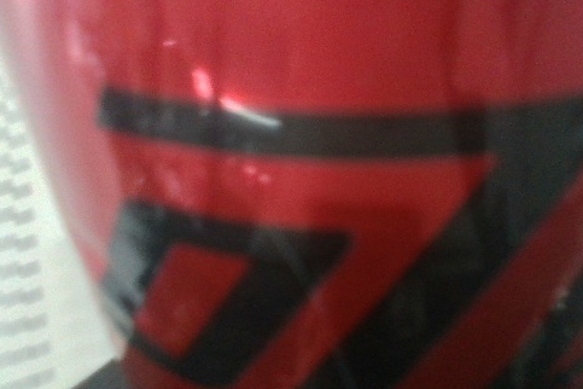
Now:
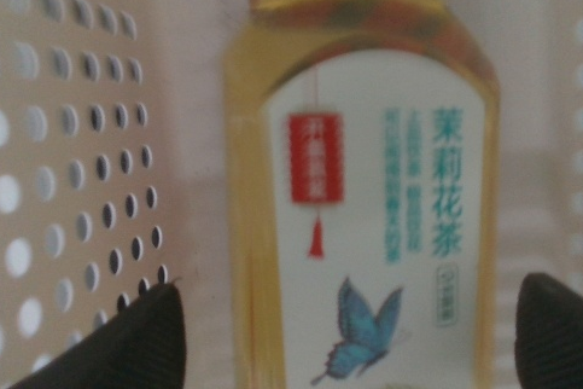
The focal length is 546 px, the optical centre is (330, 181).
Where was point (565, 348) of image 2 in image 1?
on the gripper
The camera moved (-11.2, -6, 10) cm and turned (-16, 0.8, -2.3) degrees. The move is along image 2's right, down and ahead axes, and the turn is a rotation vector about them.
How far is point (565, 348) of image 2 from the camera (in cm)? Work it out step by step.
Match in image 1: it moves with the camera, so can't triangulate
Depth ≈ 9.6 cm
